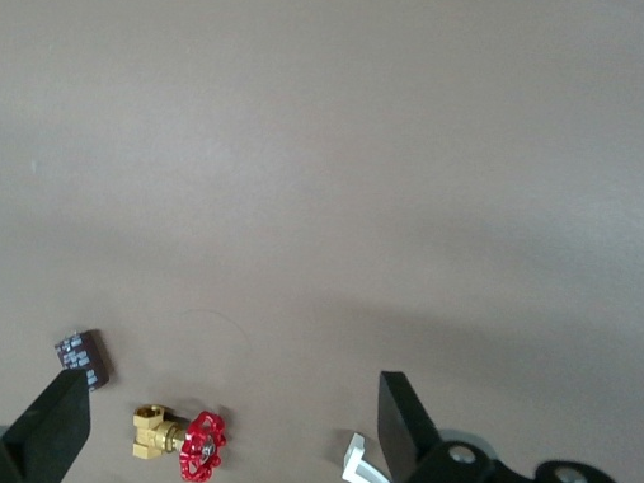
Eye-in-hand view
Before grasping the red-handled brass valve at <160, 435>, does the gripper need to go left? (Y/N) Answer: Y
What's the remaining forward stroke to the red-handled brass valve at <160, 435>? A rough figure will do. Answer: Around 0.21 metres forward.
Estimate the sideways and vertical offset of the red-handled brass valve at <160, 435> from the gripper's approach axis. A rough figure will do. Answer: It's 0.07 metres left and 0.13 metres down in the gripper's frame.
